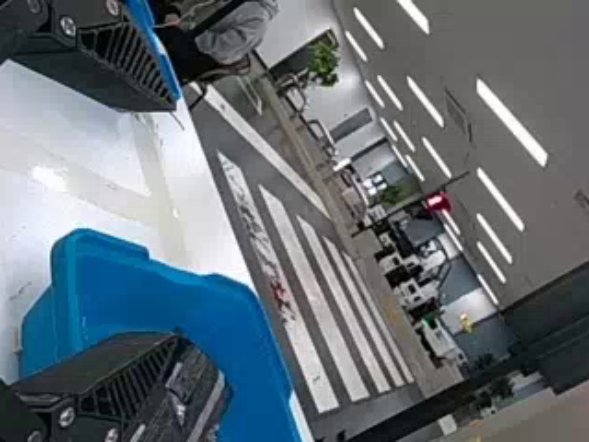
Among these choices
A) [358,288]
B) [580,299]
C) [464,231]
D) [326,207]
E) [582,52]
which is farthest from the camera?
[464,231]

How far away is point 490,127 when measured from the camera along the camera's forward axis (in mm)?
4951

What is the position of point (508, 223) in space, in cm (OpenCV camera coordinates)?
(356.5, 4.5, 640.0)

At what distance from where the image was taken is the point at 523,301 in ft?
4.936

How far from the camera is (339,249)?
246.59 inches

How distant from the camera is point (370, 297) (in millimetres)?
6601

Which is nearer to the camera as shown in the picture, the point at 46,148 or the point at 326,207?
the point at 46,148

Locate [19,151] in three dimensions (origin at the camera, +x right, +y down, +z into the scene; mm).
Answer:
(-241, -61, 365)

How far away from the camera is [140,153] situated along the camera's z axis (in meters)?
0.562

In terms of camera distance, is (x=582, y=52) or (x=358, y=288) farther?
(x=358, y=288)

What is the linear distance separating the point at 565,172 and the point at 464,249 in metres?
5.196

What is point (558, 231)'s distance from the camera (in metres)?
4.735

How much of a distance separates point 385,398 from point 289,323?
183.7 cm

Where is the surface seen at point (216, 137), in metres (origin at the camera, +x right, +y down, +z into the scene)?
(-0.713, -0.772, 3.727)

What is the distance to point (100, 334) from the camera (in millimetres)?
329

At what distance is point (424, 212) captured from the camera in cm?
701.4

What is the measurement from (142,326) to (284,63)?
788.9 centimetres

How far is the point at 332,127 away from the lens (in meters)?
7.948

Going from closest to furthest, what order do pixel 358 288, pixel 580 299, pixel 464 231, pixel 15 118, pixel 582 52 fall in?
pixel 15 118 < pixel 580 299 < pixel 582 52 < pixel 358 288 < pixel 464 231

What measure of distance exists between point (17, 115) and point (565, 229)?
541.7cm

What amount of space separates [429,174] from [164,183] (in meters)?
7.813

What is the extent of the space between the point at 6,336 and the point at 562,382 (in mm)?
1675

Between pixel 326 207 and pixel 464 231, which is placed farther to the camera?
pixel 464 231
